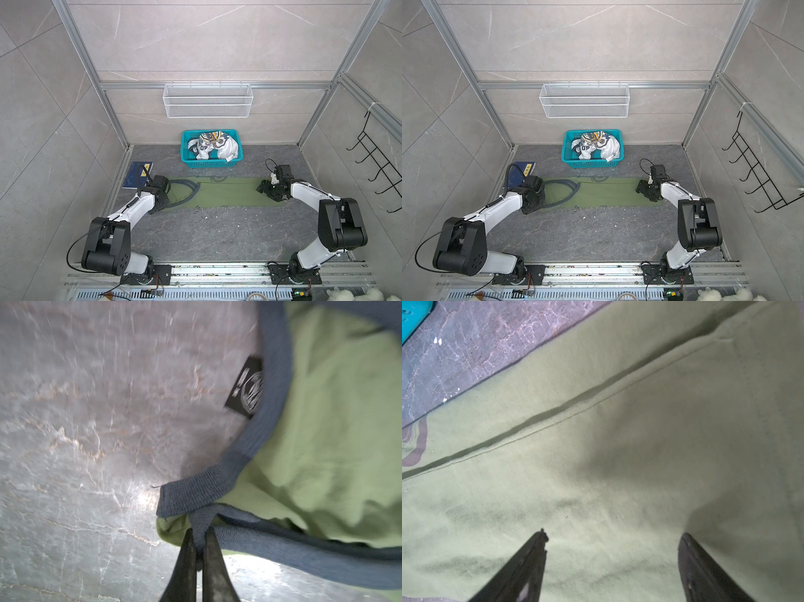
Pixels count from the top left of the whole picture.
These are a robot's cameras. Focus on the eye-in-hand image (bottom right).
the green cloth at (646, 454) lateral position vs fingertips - 0.7 in right
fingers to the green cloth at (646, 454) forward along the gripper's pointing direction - 1.5 in
